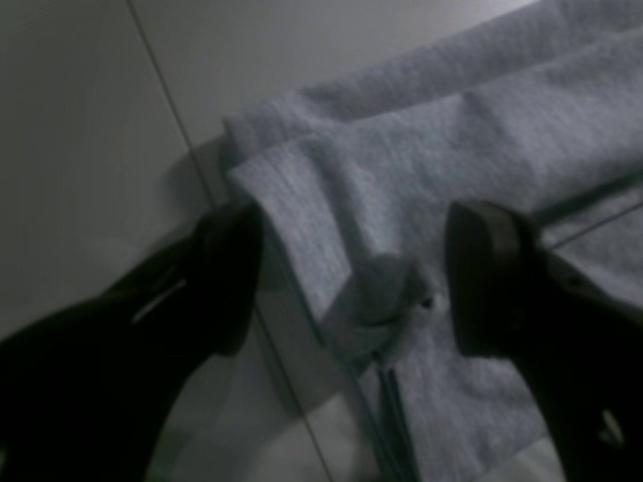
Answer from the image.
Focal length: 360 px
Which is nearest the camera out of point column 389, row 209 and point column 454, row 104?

Point column 389, row 209

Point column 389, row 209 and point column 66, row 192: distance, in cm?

Around 11.9 cm

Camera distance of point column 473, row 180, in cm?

Around 13.6 cm

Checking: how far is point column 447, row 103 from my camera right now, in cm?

Around 14.8 cm

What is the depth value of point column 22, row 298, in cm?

Around 14.5 cm

